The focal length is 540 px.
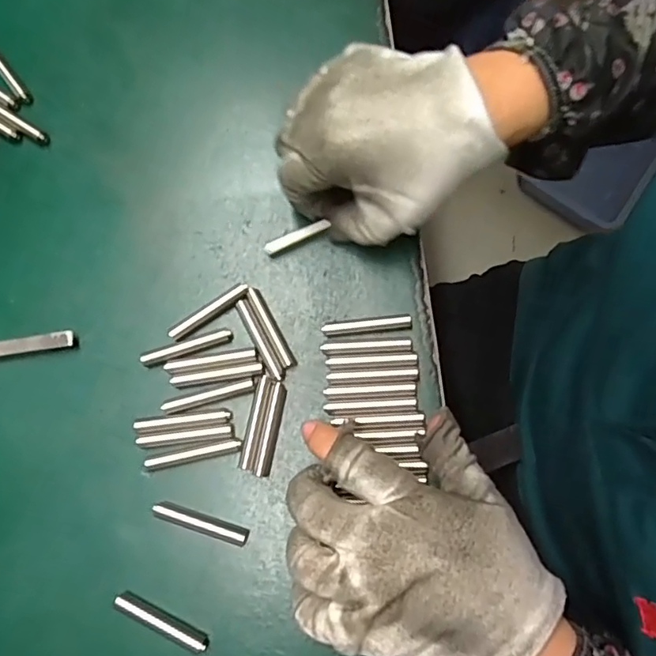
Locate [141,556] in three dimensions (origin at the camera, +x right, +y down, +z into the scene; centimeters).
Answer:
(-9.3, 11.4, 28.1)

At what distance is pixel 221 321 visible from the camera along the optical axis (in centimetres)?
30.1

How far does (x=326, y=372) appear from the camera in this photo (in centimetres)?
29.1

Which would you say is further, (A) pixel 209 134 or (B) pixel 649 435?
(A) pixel 209 134

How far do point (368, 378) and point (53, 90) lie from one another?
262 mm

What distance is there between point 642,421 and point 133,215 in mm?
282

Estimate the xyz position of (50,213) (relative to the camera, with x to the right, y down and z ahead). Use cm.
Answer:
(-15.8, -6.6, 32.4)

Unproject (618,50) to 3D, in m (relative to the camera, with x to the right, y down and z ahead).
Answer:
(0.140, -0.133, 0.251)

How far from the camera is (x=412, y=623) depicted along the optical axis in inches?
9.06

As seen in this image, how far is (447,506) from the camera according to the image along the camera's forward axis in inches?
9.59

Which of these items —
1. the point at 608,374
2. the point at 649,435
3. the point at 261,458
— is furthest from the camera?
the point at 261,458

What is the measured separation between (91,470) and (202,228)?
0.472ft

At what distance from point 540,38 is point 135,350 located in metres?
0.258

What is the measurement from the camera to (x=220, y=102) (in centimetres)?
33.4

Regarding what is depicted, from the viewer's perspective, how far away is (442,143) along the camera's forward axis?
0.243m

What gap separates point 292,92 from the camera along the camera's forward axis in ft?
1.094

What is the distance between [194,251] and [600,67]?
229mm

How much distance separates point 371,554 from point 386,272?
14.9cm

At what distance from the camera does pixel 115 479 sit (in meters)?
0.293

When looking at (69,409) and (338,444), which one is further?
(69,409)

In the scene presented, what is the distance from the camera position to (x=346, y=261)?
30.9 cm

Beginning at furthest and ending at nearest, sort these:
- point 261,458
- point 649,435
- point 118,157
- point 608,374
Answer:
1. point 118,157
2. point 261,458
3. point 608,374
4. point 649,435

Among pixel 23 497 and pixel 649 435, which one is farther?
pixel 23 497
